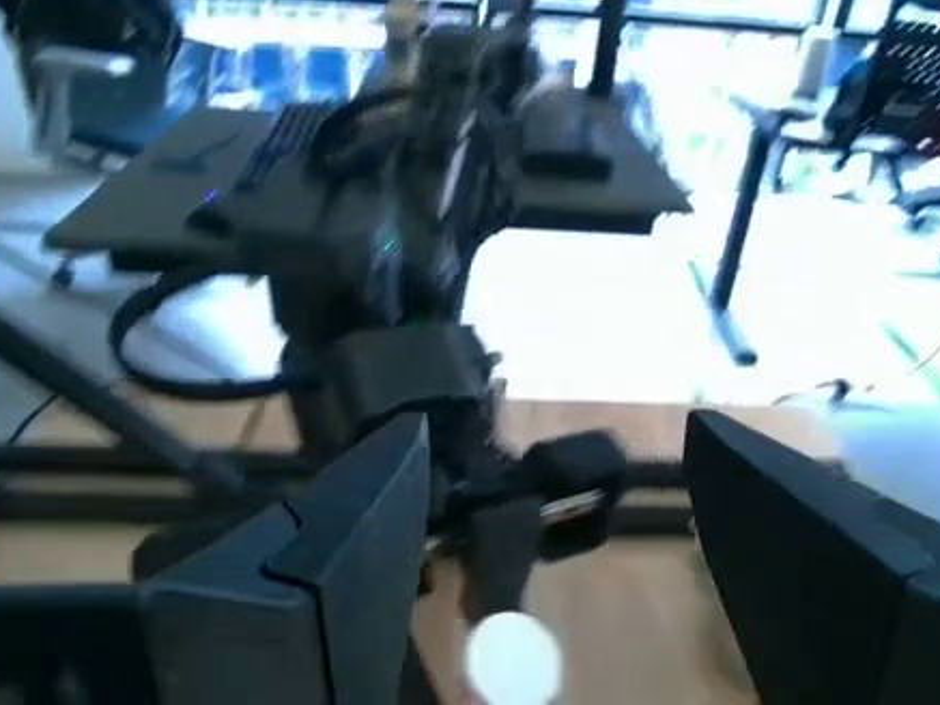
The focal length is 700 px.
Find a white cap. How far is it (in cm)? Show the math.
Pixel: (515, 663)
Endpoints: (465, 658), (560, 658)
Apparent span = 560 - 465 = 95 px
Real span ≈ 3.1 cm
Depth = focal length · real span / apparent span = 700 · 3.1 / 95 = 22.8 cm
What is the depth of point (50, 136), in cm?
210.8
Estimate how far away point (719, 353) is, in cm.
243.5
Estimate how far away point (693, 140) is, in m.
3.577
